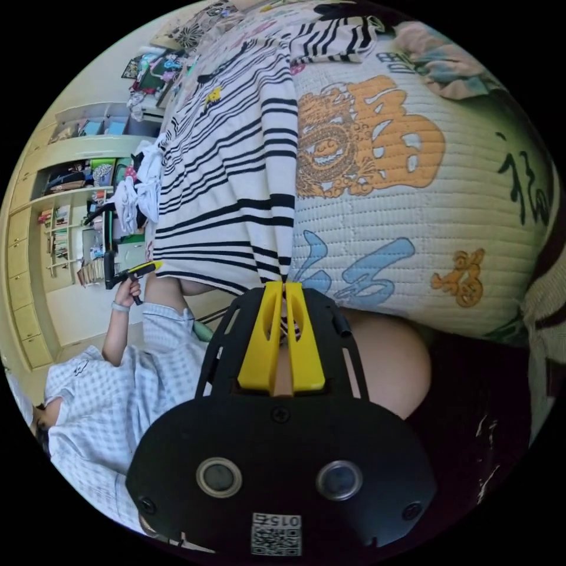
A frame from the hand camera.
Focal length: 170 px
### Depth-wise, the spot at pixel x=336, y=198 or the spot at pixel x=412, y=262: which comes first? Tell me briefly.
The spot at pixel x=412, y=262, by the look of it.

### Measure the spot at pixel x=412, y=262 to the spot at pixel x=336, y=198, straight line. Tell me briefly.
About 87mm.

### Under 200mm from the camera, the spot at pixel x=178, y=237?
Nope.

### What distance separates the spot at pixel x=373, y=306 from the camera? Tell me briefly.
I'd say 154mm.

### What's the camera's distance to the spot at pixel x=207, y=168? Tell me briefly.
I'd estimate 230mm.

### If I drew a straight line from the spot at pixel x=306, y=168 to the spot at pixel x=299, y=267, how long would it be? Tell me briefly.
About 106mm.

